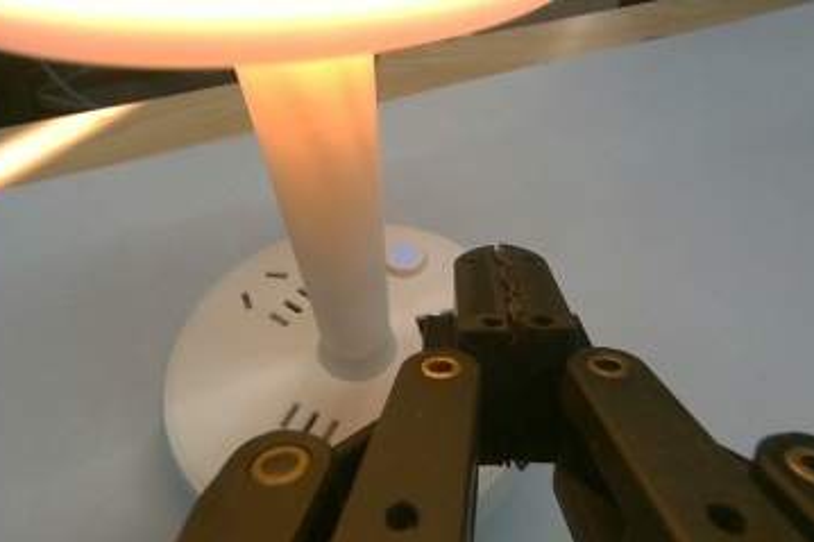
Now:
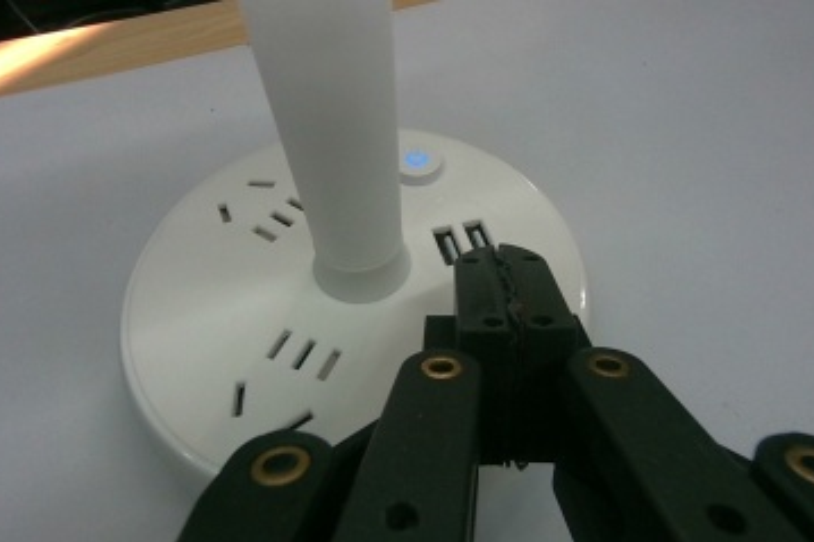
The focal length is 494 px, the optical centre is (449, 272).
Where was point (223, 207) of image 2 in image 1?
[245, 295]
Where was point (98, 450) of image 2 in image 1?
[136, 497]
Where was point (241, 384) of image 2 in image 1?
hidden
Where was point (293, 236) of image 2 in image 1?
[302, 322]
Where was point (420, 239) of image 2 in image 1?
[405, 325]
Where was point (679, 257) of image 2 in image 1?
[627, 332]
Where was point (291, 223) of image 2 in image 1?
[300, 310]
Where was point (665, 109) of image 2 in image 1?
[624, 195]
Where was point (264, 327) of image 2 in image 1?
[278, 400]
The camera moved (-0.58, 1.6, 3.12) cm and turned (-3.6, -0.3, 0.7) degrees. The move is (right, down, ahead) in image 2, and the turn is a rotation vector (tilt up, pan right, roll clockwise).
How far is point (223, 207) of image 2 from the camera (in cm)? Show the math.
In image 1: (245, 295)
Lens distortion: small
With the camera's turn undone = (245, 295) rotated by (3.6, 0.3, -0.7) degrees = (248, 266)
Parallax in y = 266 - 207 = 59 px
Pixels from centre = 266 - 272 = -6 px
Depth = (focal length * move down - pixels from centre * move ahead) / parallax = (494 * 1.6 - (-6) * 3.12) / 59 = (790.4 - (-18.72)) / 59 = 809.12 / 59 = 13.7 cm
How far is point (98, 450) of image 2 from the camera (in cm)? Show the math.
In image 1: (136, 497)
Lens distortion: small
With the camera's turn undone = (136, 497) rotated by (3.6, 0.3, -0.7) degrees = (150, 464)
Parallax in x = 150 - 98 = 52 px
Pixels from centre = 150 - 449 = -299 px
Depth = (focal length * move right - pixels from centre * move ahead) / parallax = (494 * (-0.58) - (-299) * 3.12) / 52 = (-286.52 - (-932.88)) / 52 = 646.36 / 52 = 12.4 cm
